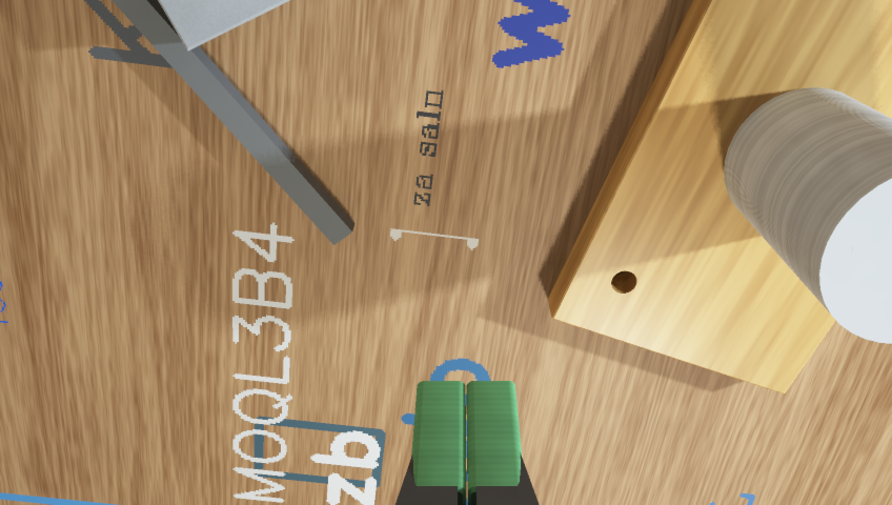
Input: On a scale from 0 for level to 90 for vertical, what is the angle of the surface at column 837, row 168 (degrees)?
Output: 90 deg
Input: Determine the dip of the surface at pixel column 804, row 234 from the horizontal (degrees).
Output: 90 deg
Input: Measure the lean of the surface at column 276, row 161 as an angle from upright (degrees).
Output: 90 deg
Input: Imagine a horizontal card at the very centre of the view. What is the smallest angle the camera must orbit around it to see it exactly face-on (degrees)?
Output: 26 deg
